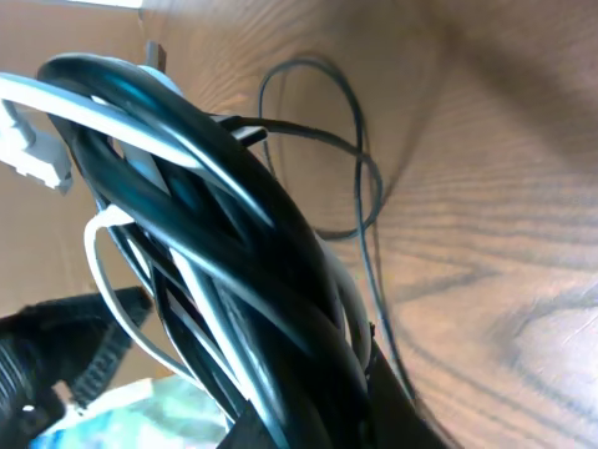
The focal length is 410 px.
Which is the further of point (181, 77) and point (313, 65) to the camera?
point (181, 77)

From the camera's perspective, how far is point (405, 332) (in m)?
0.285

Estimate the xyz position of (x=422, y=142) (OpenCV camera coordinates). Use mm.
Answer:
(75, -50, 243)

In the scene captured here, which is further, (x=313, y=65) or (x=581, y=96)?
(x=313, y=65)

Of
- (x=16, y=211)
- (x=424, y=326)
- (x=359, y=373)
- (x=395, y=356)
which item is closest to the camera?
(x=359, y=373)

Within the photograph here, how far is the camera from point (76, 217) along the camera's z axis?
0.833m

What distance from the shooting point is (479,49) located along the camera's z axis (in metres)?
0.201

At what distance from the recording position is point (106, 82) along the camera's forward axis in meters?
0.073

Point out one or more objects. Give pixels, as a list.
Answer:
- white plug [13, 137]

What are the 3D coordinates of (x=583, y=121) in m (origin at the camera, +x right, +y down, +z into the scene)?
(0.119, -0.043, 0.164)

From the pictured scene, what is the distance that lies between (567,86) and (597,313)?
0.326 ft

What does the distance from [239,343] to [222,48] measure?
49.5 centimetres

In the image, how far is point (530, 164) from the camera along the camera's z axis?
0.187m

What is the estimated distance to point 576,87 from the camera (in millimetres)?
165

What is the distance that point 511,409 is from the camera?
0.715 feet

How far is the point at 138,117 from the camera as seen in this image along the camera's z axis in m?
0.071

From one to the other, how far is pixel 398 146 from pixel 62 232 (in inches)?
30.68
